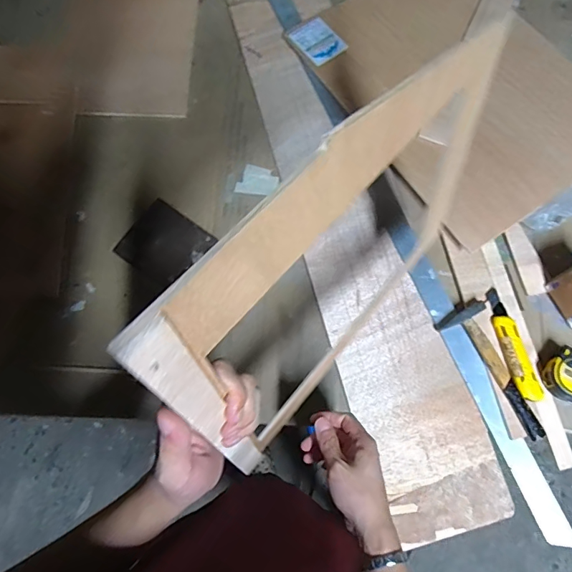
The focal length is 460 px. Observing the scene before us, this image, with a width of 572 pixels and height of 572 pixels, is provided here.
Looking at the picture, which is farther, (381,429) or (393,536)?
(381,429)

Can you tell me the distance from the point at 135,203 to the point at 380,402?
1.724 ft

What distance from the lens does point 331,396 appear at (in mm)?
666

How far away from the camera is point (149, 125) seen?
0.819 metres

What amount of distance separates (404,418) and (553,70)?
1.964 feet

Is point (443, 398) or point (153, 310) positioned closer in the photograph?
point (153, 310)

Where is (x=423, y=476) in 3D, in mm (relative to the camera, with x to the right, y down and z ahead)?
(193, 267, 616)

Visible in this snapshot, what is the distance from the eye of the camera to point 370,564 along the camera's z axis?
1.380 ft

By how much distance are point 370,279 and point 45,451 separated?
4.100 feet

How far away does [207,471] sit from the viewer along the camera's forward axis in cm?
34.1

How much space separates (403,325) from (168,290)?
1.703 feet

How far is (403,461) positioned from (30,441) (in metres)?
1.271

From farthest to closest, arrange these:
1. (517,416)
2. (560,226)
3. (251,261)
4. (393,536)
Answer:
(560,226) → (517,416) → (393,536) → (251,261)

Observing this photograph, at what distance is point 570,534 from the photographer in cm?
57.4

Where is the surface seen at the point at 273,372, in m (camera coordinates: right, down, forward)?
(-0.017, 0.130, 0.683)

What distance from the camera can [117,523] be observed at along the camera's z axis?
0.353 meters

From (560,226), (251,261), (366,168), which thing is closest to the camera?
(251,261)

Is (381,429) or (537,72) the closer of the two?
(381,429)

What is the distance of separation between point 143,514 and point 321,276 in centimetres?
43.7

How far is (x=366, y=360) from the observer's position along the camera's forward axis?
669mm

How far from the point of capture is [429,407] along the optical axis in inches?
25.25

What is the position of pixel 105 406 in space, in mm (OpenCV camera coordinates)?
(-272, 184, 711)

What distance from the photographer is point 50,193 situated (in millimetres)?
796
